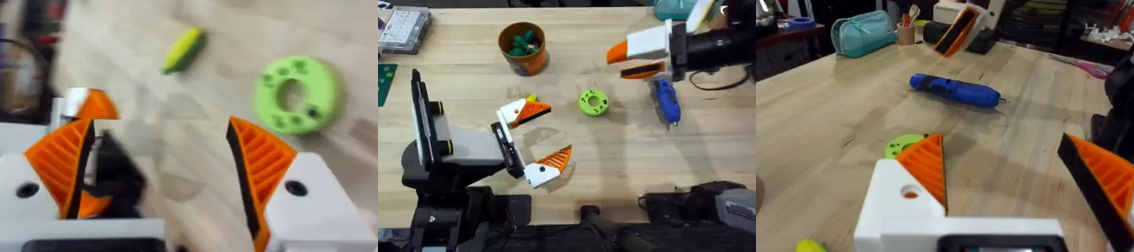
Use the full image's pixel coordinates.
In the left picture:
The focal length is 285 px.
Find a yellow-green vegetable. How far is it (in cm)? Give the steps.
Location: (183, 50)
Edges: (166, 74), (202, 28)
Span in pixels = √((202 - 166)² + (74 - 28)²) = 58 px
Real span ≈ 9.2 cm
Distance from the camera = focal length · real span / span in pixels = 285 · 9.2 / 58 = 45.2 cm
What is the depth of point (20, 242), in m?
0.09
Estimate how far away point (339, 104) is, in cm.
29.1
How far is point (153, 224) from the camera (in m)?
0.10
